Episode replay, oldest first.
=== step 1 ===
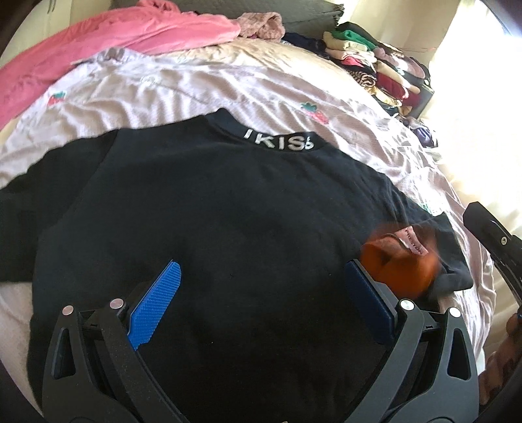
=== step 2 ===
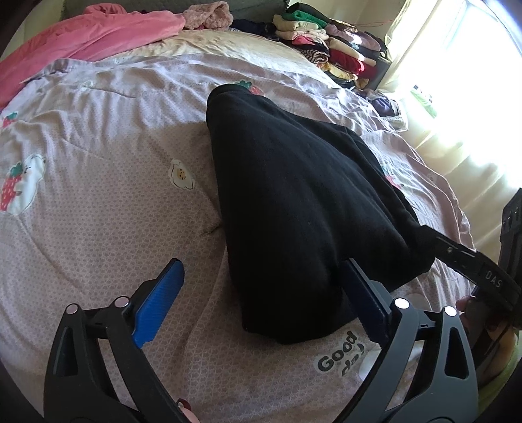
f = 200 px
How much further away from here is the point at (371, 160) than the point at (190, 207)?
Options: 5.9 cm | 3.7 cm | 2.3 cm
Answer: 3.7 cm
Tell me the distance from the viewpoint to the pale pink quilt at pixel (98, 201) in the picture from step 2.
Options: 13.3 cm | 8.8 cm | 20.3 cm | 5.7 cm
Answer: 13.3 cm
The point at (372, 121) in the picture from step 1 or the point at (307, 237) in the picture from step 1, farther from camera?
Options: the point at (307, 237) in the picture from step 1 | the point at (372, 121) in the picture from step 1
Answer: the point at (372, 121) in the picture from step 1
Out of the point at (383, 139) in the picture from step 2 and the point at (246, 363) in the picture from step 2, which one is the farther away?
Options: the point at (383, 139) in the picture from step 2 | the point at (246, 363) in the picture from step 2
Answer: the point at (383, 139) in the picture from step 2
